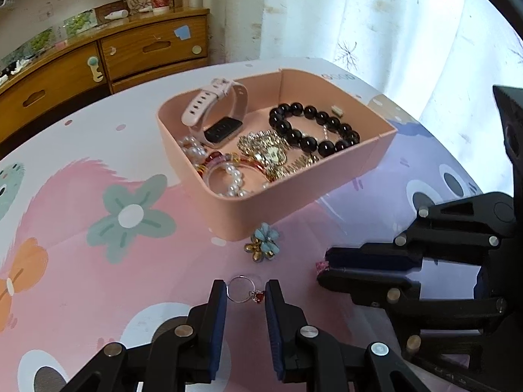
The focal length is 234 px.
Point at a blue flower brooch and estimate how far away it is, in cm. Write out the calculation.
Position in the image: (264, 242)
Endpoints: (251, 254), (277, 231)
Span in pixels = √((277 − 251)² + (254 − 231)²) = 35 px
True span ≈ 2.2 cm
Distance from the camera = focal length × true span ÷ span in pixels = 234 × 2.2 ÷ 35 = 14.7 cm
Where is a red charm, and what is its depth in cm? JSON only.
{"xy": [244, 290], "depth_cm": 14.1}
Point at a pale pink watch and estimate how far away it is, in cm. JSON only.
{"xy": [213, 101], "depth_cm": 16.0}
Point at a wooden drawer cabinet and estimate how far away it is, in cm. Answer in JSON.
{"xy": [73, 74], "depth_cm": 43.9}
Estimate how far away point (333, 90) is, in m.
0.198
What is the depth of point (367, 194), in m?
0.186
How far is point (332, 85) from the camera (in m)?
0.196
